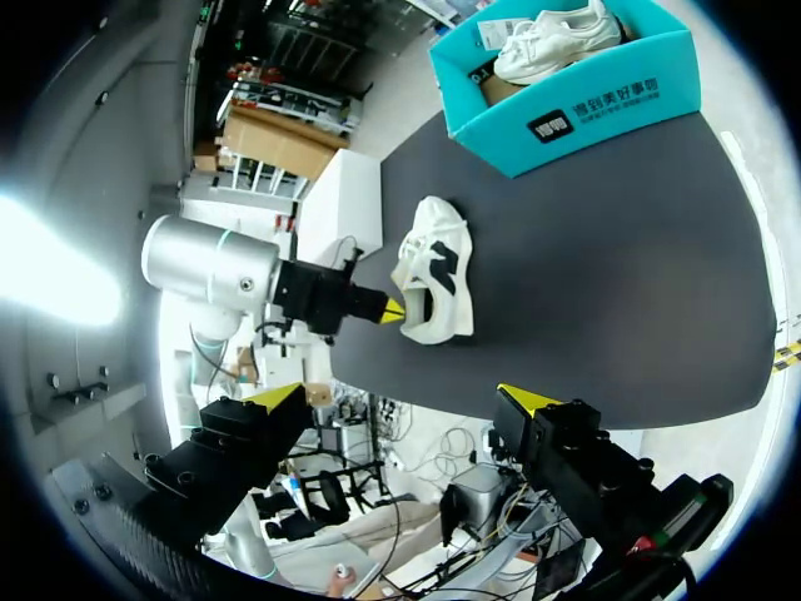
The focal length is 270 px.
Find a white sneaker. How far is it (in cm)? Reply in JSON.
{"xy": [434, 251], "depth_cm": 45.4}
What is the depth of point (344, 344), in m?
0.875
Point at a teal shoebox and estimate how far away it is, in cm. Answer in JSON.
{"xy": [510, 125], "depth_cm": 27.7}
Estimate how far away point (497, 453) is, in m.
0.977
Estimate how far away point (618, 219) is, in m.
0.259
